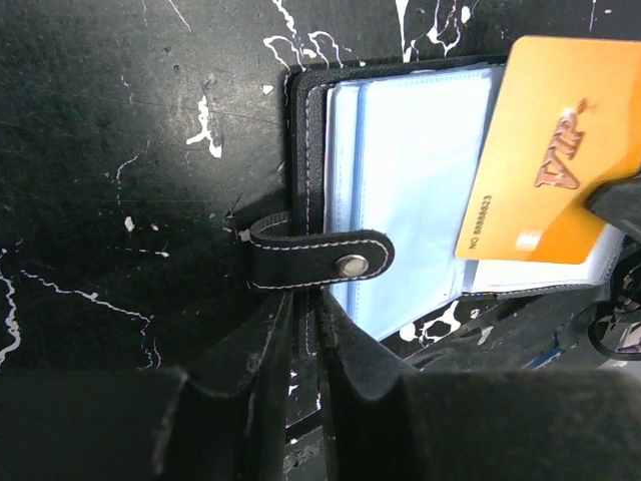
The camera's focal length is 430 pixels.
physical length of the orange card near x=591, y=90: 82 mm
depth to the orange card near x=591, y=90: 136 mm
